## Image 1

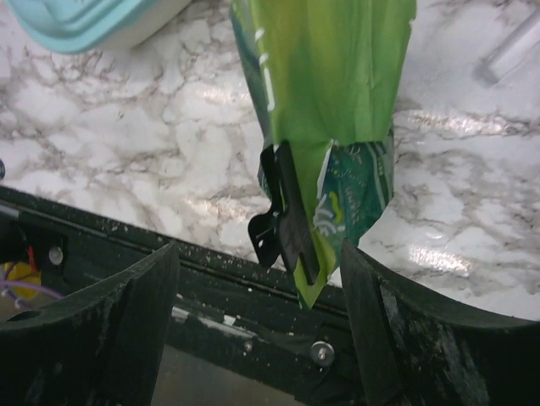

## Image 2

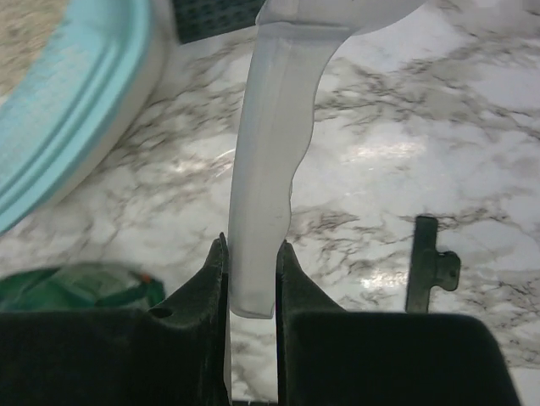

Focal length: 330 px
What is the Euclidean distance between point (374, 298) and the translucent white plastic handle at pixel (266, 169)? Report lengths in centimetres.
28.2 cm

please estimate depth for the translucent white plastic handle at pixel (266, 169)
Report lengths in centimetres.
11.3 cm

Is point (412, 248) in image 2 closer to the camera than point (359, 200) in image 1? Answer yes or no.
No

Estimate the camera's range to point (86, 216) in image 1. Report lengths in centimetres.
50.2 cm

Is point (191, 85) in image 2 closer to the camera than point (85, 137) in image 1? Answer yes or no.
Yes

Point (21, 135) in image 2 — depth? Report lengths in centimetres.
28.7 cm

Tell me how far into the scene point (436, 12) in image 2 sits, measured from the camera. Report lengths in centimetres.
32.1 cm

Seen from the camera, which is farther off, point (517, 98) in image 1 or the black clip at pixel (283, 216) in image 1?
Point (517, 98) in image 1

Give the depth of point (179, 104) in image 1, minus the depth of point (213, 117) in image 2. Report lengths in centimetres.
5.6 cm

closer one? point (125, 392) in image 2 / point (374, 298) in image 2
Point (125, 392) in image 2

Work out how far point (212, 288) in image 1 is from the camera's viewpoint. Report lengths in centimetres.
44.2 cm

